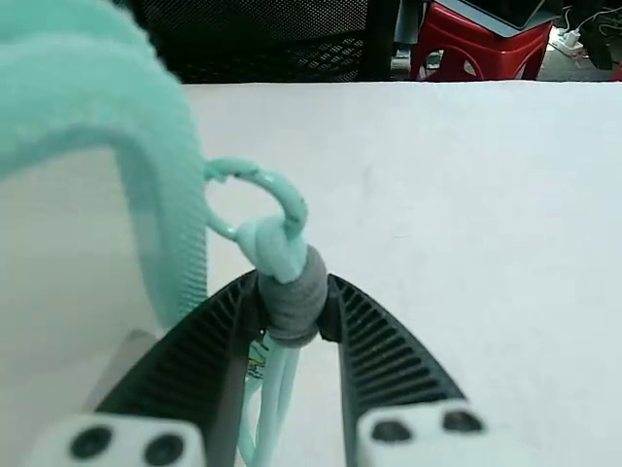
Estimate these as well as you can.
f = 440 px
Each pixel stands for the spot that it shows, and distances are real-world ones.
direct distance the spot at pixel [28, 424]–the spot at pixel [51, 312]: 6.3 centimeters
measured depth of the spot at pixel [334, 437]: 21.0 centimeters
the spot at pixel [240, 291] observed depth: 12.3 centimeters
